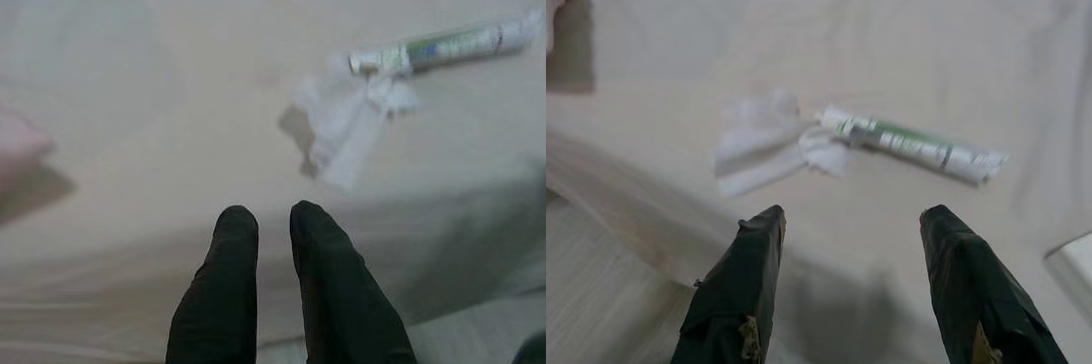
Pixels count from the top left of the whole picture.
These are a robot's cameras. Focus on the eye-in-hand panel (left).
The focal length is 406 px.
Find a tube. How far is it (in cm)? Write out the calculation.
Position in the image: (448, 45)
Edges: (445, 34), (451, 64)
Span in the image = sqrt((451 - 445)^2 + (64 - 34)^2) = 31 px
Physical span: about 2.5 cm
Distance = focal length * physical span / span in the image = 406 * 2.5 / 31 = 32.7 cm
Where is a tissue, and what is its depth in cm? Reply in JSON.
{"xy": [347, 124], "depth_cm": 30.4}
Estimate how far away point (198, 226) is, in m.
0.282
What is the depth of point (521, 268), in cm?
34.9
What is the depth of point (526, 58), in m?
0.322
